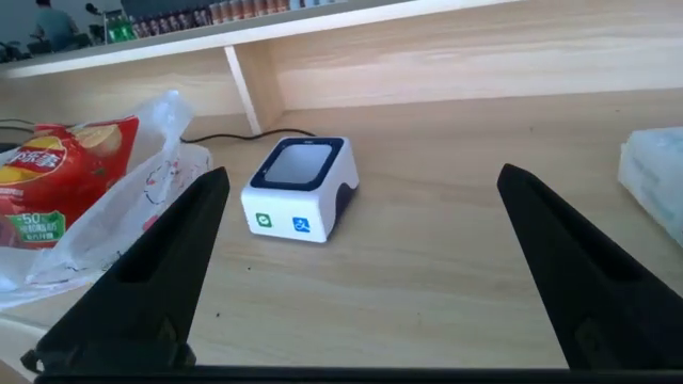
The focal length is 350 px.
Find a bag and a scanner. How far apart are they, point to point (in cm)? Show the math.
Bag: at (149, 203), depth ≈ 40.6 cm
Scanner: at (299, 189), depth ≈ 35.7 cm
Offset across the image ≈ 18.2 cm
Depth offset = 40.6 - 35.7 = 4.9 cm
Total distance = sqrt(offset across the image^2 + depth offset^2) = sqrt(18.2^2 + 4.9^2) = 18.8 cm
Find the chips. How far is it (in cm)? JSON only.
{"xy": [59, 170], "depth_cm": 41.1}
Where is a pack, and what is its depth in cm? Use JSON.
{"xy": [656, 175], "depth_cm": 29.8}
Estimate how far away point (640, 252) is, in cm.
29.8
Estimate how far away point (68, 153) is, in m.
0.415
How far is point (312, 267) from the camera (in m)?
0.350
